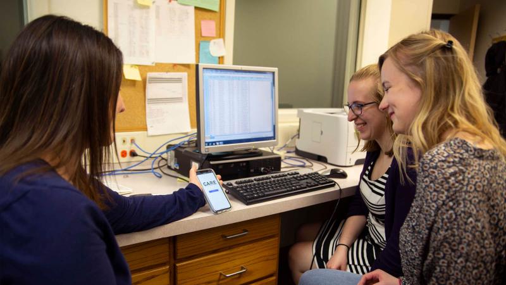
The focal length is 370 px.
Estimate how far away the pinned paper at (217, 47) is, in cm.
188.3
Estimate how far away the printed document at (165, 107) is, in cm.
177.9
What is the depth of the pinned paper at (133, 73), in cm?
165.5
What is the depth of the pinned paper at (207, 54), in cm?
185.8
